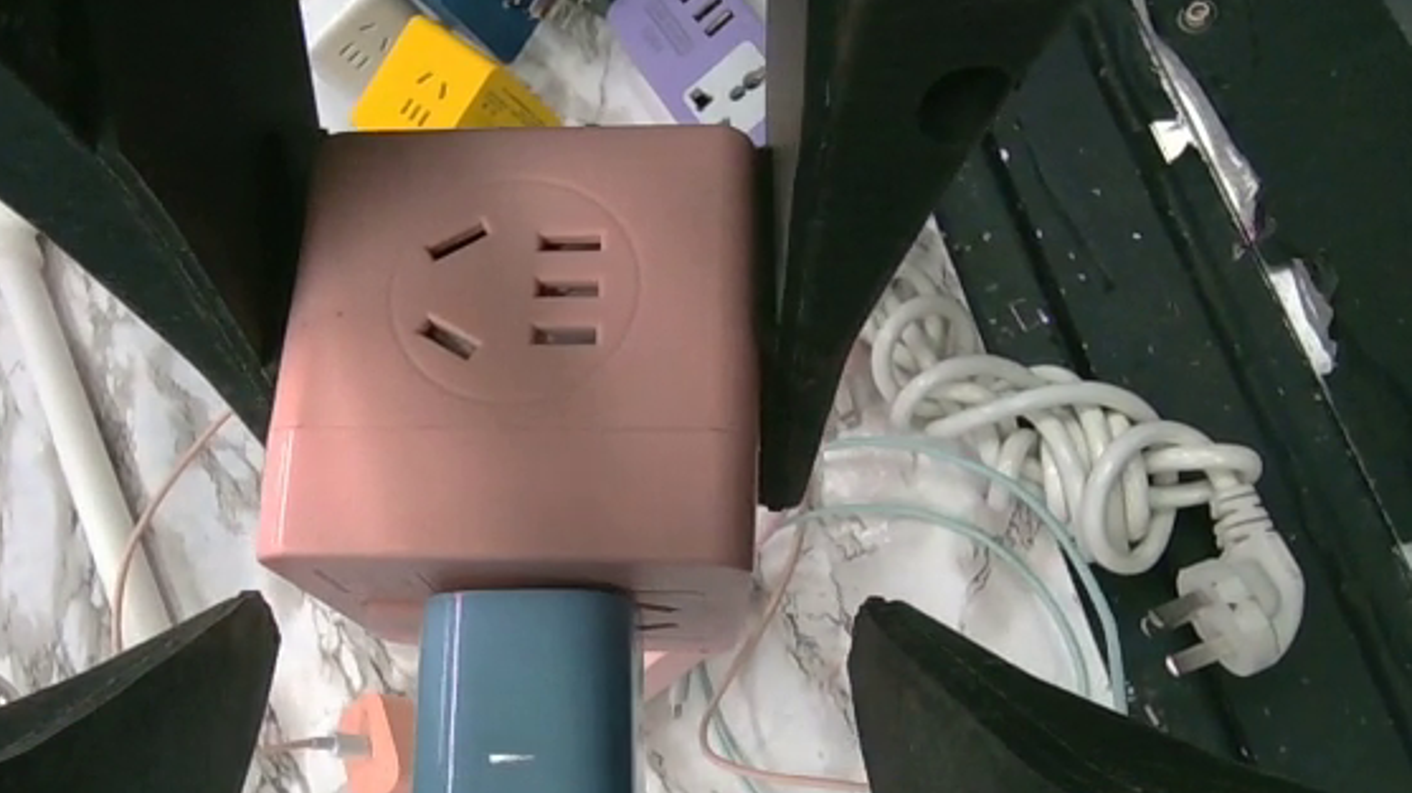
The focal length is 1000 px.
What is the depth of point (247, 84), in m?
0.123
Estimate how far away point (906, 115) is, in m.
0.088
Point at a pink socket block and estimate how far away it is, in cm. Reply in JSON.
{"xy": [518, 401], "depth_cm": 11.6}
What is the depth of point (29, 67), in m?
0.083
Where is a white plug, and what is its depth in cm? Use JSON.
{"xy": [1240, 604], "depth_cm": 28.0}
